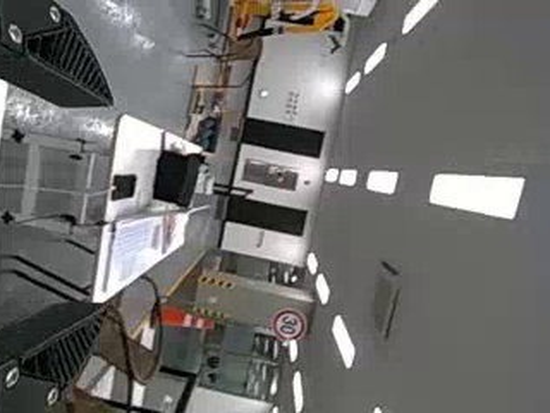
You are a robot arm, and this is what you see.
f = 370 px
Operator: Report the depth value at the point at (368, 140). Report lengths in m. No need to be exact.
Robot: Around 6.30 m.
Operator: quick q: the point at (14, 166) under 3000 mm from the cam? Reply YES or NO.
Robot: YES
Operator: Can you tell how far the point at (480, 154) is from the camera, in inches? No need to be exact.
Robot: 118 in or so.
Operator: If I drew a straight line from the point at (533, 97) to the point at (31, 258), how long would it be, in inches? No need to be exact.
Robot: Just about 126 in.
